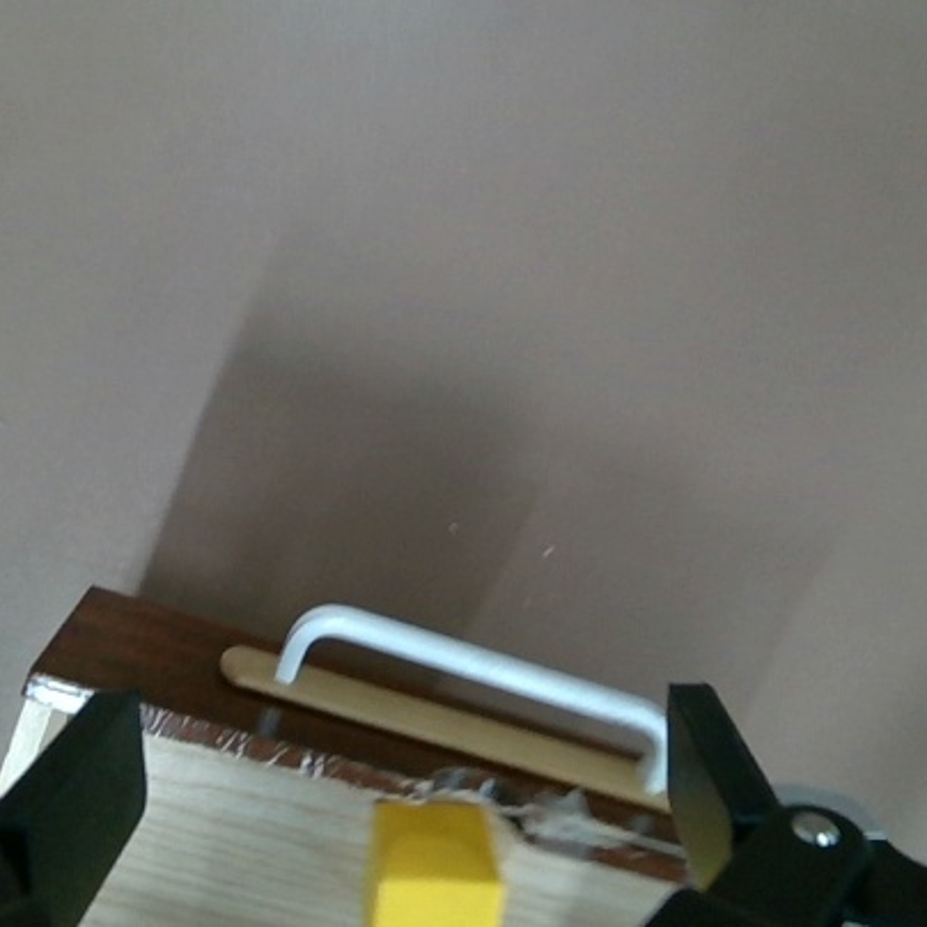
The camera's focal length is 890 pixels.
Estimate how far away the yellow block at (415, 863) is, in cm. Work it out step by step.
True size ≈ 4.8 cm
Endpoints: (370, 863), (494, 863)
Size in pixels = 494 - 370 = 124 px
Depth = focal length * true size / size in pixels = 890 * 4.8 / 124 = 34.5 cm
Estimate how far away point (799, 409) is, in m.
0.492
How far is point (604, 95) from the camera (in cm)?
44.1
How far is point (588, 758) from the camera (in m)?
0.364
